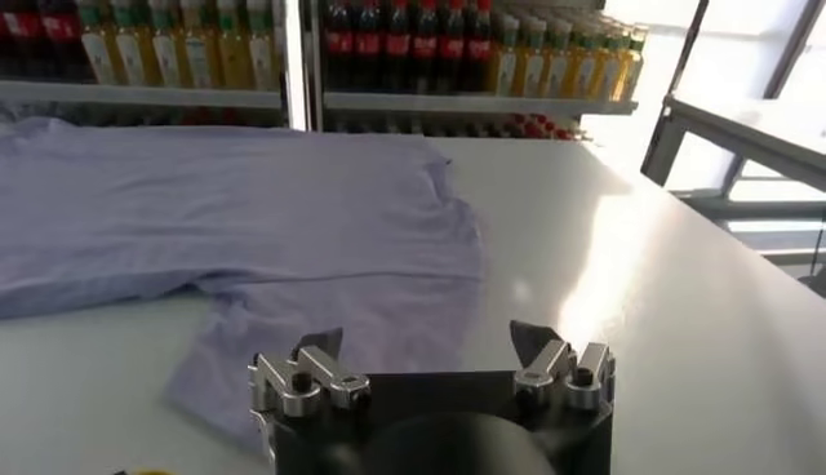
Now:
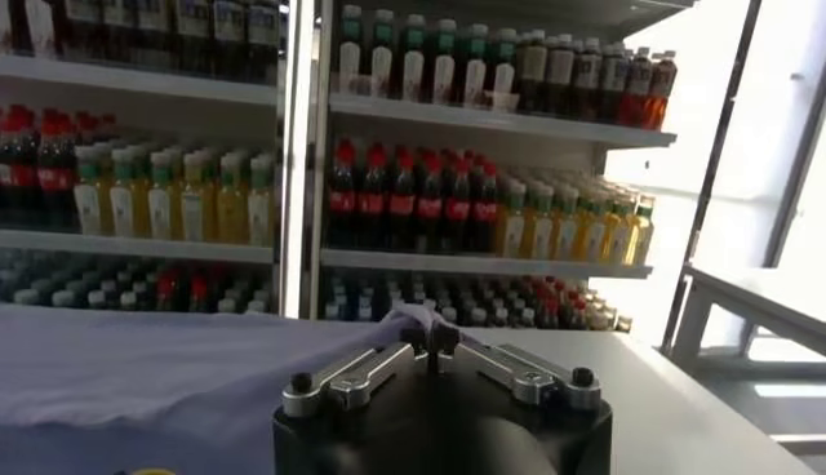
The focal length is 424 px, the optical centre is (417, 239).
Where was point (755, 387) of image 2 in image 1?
[730, 224]
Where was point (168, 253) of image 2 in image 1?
[181, 101]
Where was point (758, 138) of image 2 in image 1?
out of view
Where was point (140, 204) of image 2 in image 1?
[147, 52]
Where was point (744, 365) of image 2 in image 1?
[722, 205]
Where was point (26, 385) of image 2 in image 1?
[125, 169]
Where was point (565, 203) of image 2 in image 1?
[558, 38]
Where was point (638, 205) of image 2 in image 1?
[630, 39]
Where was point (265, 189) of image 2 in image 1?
[264, 32]
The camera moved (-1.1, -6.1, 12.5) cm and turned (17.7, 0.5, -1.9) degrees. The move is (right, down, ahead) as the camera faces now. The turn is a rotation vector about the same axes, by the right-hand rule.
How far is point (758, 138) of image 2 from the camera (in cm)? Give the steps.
Match in image 1: out of view, so can't triangulate
Depth ≈ 186.9 cm
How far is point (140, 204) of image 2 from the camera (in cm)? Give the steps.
Match in image 1: (147, 52)
Lens distortion: small
Without the rotation = (147, 52) rotated by (-17.7, -0.5, 1.9) degrees = (168, 185)
Disparity in x = 168 - 140 = 28 px
Pixels from centre = 168 - 417 = -249 px
Depth = (focal length · move right - pixels from centre · move ahead) / disparity = (424 · (-1.1) - (-249) · 12.5) / 28 = (-466.4 - (-3112.5)) / 28 = 2646.1 / 28 = 94.5 cm
